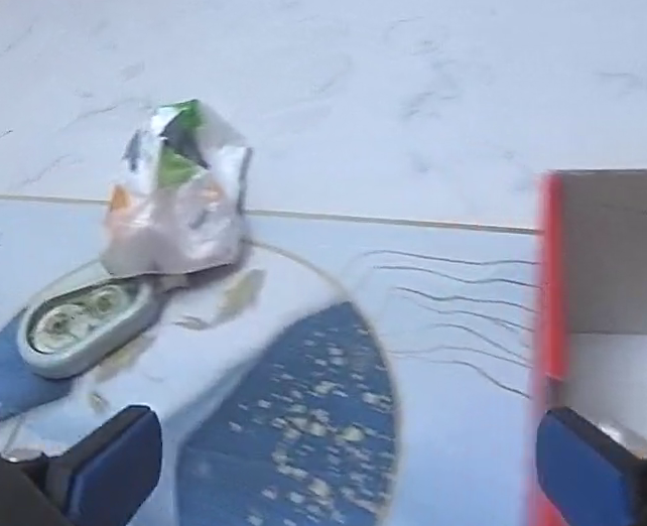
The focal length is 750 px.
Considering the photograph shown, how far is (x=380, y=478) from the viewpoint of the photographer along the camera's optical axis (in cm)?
31.6

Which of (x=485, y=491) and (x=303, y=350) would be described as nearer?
(x=485, y=491)

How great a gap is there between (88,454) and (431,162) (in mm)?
345

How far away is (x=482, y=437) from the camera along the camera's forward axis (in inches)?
12.54

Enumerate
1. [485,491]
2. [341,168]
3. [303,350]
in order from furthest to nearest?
[341,168], [303,350], [485,491]

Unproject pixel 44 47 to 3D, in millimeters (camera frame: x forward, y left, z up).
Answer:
(586, 237, 180)

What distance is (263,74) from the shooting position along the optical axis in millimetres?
503

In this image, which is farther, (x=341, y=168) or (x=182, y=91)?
(x=182, y=91)

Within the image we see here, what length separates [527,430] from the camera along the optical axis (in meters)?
0.315

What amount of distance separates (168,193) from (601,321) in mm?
221

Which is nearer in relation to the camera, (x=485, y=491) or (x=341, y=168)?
(x=485, y=491)

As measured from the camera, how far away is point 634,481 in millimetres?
93

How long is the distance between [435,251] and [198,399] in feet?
0.465

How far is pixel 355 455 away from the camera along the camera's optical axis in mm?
324

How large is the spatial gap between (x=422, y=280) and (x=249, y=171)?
5.26 inches

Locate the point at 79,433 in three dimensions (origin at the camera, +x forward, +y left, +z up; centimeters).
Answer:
(35.5, 12.2, -8.5)

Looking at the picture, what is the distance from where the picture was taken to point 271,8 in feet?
1.819

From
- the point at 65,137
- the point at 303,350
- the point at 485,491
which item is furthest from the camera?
the point at 65,137

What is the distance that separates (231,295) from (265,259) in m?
0.027

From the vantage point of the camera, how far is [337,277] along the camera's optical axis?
387 mm

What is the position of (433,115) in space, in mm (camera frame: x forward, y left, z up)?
(449, -67, 90)

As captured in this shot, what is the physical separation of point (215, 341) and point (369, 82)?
206 millimetres

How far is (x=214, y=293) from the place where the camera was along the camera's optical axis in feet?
1.289
